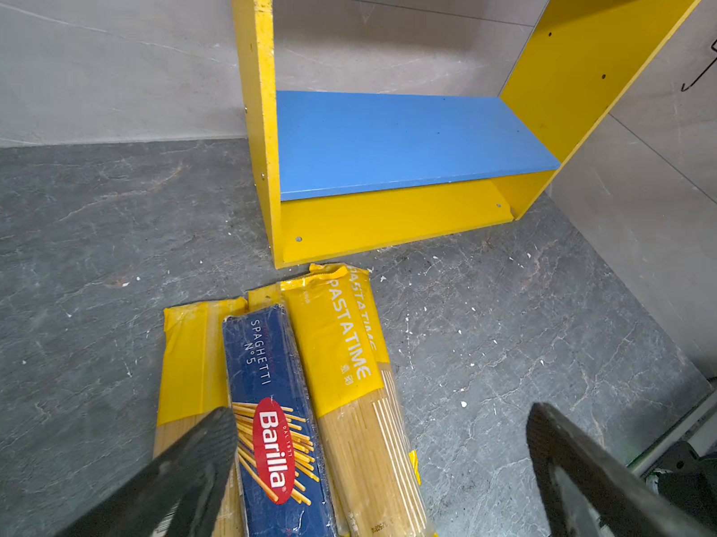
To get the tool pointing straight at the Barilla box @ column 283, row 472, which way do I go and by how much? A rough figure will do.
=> 0.09 m left, then 0.20 m down
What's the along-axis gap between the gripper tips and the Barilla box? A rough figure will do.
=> 0.10 m
